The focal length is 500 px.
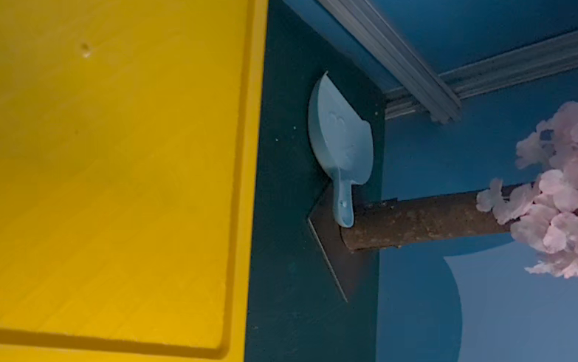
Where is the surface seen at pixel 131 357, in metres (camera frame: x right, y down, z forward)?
(-0.056, 0.059, 0.164)

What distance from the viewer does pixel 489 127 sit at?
2.798 ft

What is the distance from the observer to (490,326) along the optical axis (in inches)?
30.44

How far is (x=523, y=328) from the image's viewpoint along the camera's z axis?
29.68 inches

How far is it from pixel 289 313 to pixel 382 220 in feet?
0.619

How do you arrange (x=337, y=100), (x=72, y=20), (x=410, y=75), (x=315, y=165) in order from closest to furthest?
(x=72, y=20), (x=315, y=165), (x=337, y=100), (x=410, y=75)

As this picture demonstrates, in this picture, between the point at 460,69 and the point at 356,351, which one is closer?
the point at 356,351

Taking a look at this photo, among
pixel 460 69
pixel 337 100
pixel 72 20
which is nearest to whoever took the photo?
pixel 72 20

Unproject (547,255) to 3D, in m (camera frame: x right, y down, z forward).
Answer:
(0.273, 0.082, 0.594)

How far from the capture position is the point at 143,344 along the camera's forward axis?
0.171 m

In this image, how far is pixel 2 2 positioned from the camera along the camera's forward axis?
0.143 meters

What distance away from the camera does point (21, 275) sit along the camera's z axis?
0.137 m

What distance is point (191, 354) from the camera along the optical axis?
0.190 m

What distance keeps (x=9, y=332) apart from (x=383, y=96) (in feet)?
2.628

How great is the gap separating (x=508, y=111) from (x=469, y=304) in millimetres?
279

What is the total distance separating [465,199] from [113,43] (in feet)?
1.787

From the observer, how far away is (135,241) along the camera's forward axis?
0.174 metres

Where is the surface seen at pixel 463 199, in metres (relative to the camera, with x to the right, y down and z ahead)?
(0.202, 0.027, 0.648)

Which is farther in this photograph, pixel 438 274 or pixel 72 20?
pixel 438 274

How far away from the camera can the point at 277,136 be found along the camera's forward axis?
621mm

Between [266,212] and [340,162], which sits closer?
[266,212]

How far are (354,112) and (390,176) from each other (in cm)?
17.2

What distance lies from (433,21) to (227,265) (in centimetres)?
63.0
